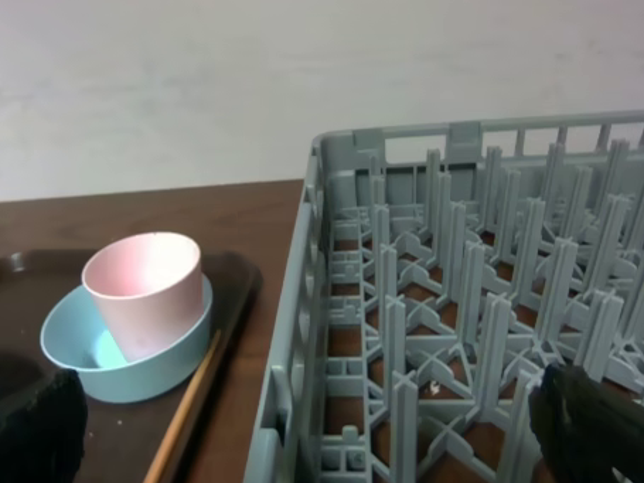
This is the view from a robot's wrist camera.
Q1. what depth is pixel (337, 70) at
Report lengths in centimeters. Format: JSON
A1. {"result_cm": 55.7}

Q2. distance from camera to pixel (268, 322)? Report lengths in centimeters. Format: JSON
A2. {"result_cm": 37.1}

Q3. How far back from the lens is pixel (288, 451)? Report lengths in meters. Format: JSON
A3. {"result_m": 0.188}

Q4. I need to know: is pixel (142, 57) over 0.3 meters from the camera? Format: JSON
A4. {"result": true}

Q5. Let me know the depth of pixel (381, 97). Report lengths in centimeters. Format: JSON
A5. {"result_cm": 57.1}

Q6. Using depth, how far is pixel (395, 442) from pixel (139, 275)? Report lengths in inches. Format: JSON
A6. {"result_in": 8.8}

